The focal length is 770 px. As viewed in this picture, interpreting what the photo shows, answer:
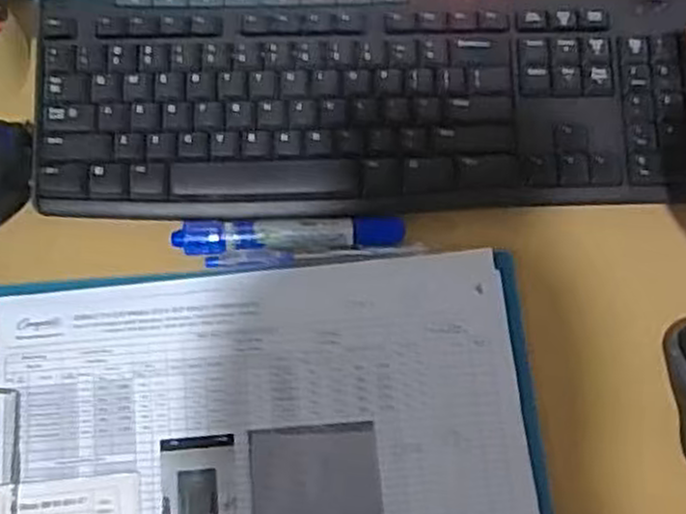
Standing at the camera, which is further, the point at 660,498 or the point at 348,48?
the point at 348,48

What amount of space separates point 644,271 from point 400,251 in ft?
0.481

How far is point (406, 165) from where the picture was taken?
1.536ft

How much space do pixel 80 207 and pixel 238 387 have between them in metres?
0.144

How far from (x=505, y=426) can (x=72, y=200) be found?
28.5 cm

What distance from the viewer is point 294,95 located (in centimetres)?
47.9

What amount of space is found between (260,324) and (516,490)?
0.172 m

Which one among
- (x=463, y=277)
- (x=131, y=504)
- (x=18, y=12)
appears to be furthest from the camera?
(x=18, y=12)

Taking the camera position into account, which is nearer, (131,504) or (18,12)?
(131,504)

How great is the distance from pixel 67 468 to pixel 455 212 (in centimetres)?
26.9

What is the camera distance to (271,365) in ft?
1.441

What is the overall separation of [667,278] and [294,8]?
28.0cm

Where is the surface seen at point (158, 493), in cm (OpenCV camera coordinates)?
(-10.2, 13.0, 41.1)

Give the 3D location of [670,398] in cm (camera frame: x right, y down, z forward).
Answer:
(18.8, 8.2, 44.0)

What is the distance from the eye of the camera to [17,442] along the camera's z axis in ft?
1.368

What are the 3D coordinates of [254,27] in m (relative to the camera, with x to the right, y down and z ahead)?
(-0.055, -0.139, 0.488)

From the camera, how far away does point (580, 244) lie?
1.545 ft

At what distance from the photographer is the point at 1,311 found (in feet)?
1.465

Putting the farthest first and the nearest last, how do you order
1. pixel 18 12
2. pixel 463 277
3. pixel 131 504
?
1. pixel 18 12
2. pixel 463 277
3. pixel 131 504

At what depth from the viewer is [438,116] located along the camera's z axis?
18.80 inches

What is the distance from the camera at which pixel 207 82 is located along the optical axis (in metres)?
0.478

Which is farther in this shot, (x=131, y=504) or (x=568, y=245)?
(x=568, y=245)

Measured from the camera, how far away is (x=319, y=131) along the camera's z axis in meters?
0.473
